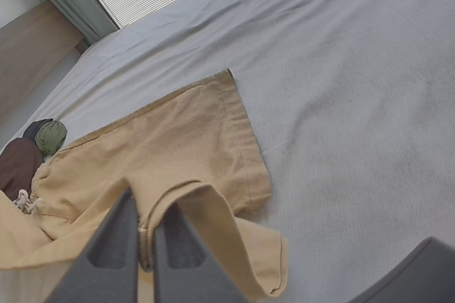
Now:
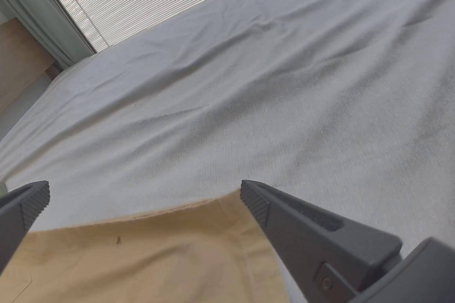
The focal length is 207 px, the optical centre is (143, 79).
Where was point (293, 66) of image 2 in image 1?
[261, 17]
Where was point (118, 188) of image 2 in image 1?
[154, 92]
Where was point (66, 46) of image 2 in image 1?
[94, 23]
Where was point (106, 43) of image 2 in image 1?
[129, 19]
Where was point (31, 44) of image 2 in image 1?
[62, 22]
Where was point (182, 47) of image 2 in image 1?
[194, 15]
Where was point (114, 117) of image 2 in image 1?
[146, 61]
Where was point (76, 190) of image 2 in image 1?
[123, 103]
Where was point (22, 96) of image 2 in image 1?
[57, 67]
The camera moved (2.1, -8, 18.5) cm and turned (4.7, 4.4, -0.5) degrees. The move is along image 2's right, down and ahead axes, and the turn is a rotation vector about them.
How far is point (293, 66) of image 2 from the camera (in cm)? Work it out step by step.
Match in image 1: (261, 17)
Lens distortion: too large to triangulate
Depth by eye ≈ 24.5 cm
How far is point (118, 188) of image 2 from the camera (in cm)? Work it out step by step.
Match in image 1: (154, 92)
Lens distortion: too large to triangulate
Depth by eye ≈ 25.6 cm
